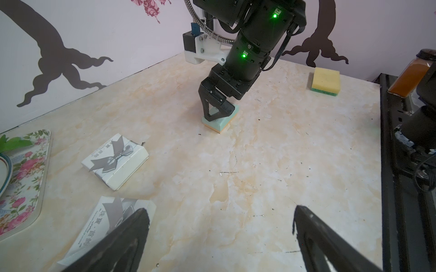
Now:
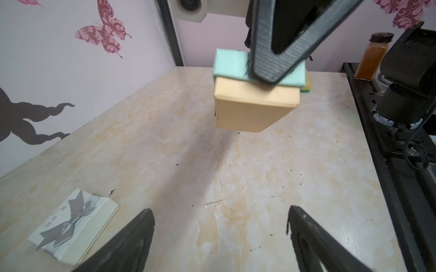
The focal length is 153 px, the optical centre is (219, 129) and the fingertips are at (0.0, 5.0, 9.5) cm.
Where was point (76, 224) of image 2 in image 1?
[118, 160]
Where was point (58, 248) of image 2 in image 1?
[106, 174]
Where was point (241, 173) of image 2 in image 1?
[256, 155]
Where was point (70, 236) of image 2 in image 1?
[114, 168]
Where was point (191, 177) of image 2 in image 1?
[210, 147]
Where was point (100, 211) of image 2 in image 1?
[136, 155]
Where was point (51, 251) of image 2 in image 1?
[100, 175]
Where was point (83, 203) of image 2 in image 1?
[123, 146]
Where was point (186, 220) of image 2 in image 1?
[203, 181]
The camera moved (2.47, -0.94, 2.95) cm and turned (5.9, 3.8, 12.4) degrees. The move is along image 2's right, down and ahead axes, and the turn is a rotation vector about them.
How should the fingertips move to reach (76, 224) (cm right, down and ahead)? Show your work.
Same point in image 1: (118, 160)
Lens distortion: small
With the camera's turn undone = (118, 160) rotated by (-5.9, -3.8, -12.4) degrees = (111, 203)
Parallax in x = 111 − 76 = 35 px
Pixels from centre = 111 − 219 = -108 px
Depth = (focal length × move right − pixels from centre × move ahead) / parallax = (153 × 2.47 − (-108) × 2.95) / 35 = (377.91 − (-318.6)) / 35 = 696.51 / 35 = 19.9 cm
Right of the camera ≈ -18.7 cm
Down from the camera ≈ 11.6 cm
From the fingertips = (right, down, depth) − fingertips = (-18.7, 11.6, 19.9) − (0.0, 5.0, 9.5) = (-18.7, 6.6, 10.4) cm
Between the fingers? no
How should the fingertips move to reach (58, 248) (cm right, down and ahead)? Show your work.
Same point in image 1: (106, 174)
Lens distortion: small
With the camera's turn undone = (106, 174) rotated by (-5.9, -3.8, -12.4) degrees = (99, 222)
Parallax in x = 99 − 58 = 41 px
Pixels from centre = 99 − 219 = -120 px
Depth = (focal length × move right − pixels from centre × move ahead) / parallax = (153 × 2.47 − (-120) × 2.95) / 41 = (377.91 − (-354)) / 41 = 731.91 / 41 = 17.9 cm
Right of the camera ≈ -18.9 cm
Down from the camera ≈ 13.0 cm
From the fingertips = (right, down, depth) − fingertips = (-18.9, 13.0, 17.9) − (0.0, 5.0, 9.5) = (-18.9, 8.0, 8.4) cm
Between the fingers? no
